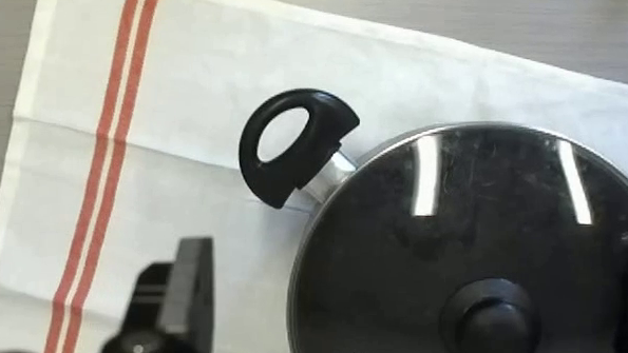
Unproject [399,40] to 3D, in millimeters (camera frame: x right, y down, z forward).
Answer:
(65, -104, 595)

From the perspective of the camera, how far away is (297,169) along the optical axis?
520mm

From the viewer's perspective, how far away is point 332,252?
0.524 m

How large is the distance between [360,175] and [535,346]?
0.504 ft

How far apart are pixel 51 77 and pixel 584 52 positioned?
416mm

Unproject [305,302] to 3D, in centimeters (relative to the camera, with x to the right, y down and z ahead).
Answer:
(-0.6, 8.7, 53.1)

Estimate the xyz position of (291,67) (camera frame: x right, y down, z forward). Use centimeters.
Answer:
(-1.8, -8.5, 60.5)

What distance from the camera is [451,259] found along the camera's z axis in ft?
1.663

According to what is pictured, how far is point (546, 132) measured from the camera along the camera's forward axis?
1.591 ft

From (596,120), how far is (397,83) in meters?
0.150

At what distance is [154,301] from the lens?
130 mm

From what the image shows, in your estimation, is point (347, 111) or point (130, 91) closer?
point (347, 111)

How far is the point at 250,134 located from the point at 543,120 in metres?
0.229

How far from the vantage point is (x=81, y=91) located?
0.622m

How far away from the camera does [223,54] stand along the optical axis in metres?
0.609

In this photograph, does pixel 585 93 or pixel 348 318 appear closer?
pixel 348 318

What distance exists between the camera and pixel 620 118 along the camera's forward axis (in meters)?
0.589

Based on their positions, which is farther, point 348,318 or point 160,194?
point 160,194

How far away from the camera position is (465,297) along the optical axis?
49.6 centimetres

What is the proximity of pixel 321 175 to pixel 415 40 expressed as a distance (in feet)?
0.453

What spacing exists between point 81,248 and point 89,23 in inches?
7.25
